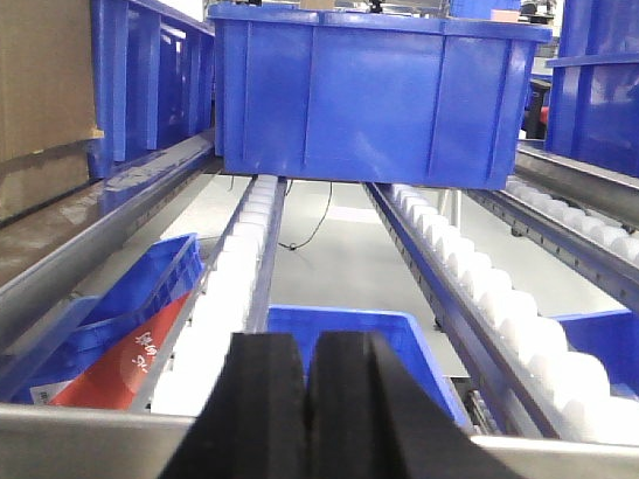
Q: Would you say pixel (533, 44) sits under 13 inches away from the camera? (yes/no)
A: No
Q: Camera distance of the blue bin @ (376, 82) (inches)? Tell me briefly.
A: Roughly 23.9 inches from the viewpoint.
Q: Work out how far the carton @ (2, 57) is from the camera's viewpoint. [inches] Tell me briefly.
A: Roughly 12.9 inches from the viewpoint.
